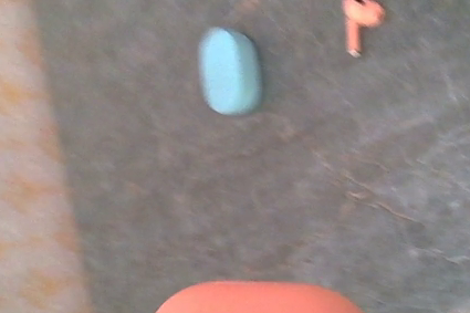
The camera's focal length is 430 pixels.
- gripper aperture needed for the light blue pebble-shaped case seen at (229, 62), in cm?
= 4.6
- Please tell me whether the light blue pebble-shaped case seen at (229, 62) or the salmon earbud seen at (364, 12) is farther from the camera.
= light blue pebble-shaped case
